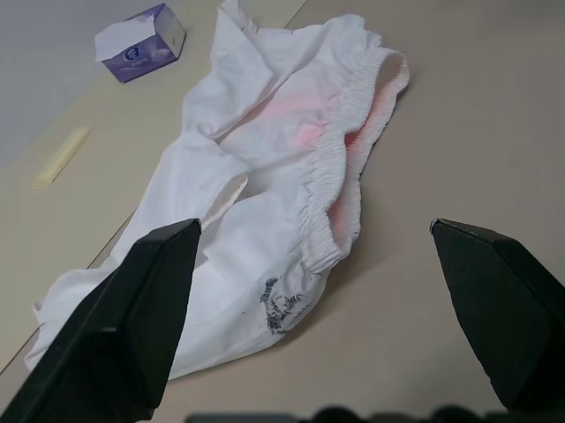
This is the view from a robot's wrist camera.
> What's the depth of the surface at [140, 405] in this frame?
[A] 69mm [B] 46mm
[A]
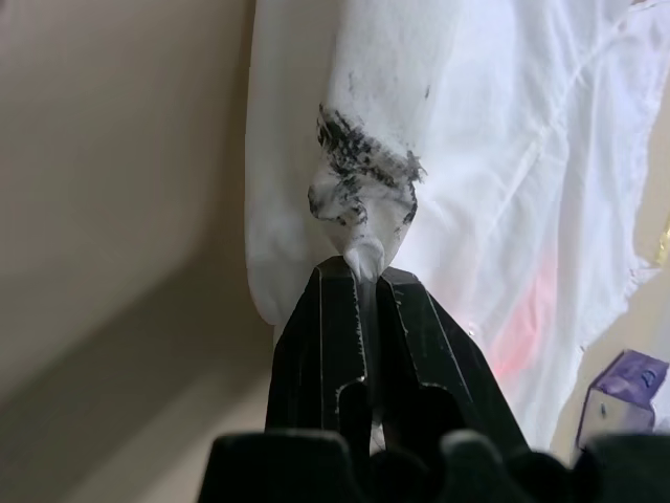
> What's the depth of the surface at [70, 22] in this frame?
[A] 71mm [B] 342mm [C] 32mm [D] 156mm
[A]
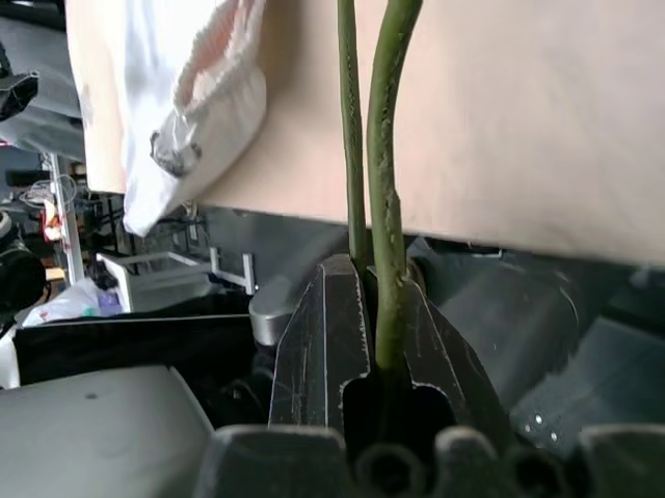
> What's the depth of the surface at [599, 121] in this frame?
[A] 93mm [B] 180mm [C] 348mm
[A]
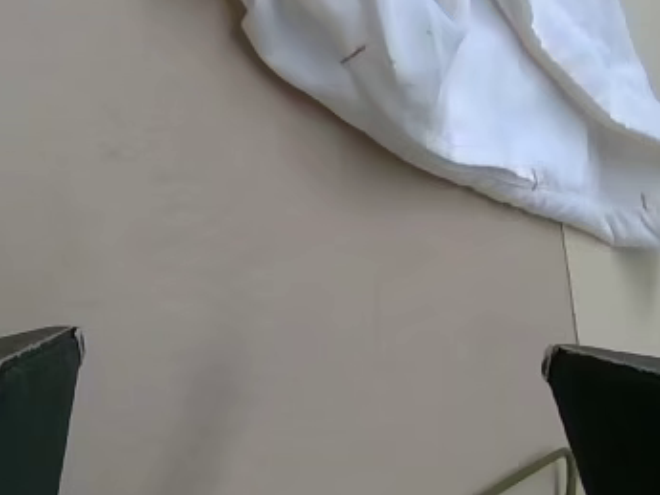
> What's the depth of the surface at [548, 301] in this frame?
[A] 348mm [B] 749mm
[A]
